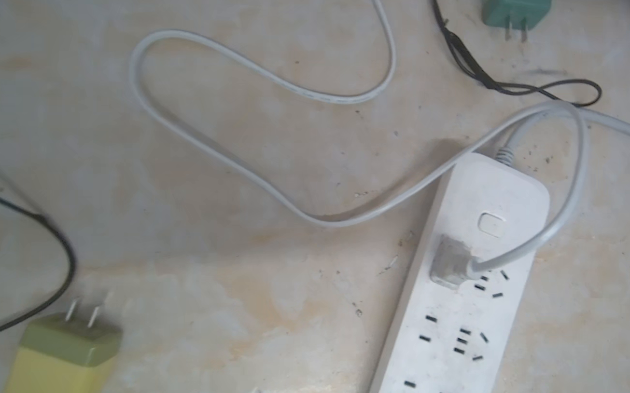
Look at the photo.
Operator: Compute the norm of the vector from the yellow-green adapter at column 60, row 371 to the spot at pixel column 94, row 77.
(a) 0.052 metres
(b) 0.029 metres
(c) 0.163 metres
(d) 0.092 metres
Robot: c
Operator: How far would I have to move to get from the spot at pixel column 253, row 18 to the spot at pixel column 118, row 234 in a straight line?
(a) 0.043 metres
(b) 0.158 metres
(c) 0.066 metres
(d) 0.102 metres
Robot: b
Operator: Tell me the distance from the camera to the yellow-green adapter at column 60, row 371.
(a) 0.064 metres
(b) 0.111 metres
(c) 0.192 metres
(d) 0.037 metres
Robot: c
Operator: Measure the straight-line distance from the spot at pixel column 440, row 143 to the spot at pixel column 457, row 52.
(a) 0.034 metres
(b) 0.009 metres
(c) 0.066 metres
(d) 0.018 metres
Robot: c
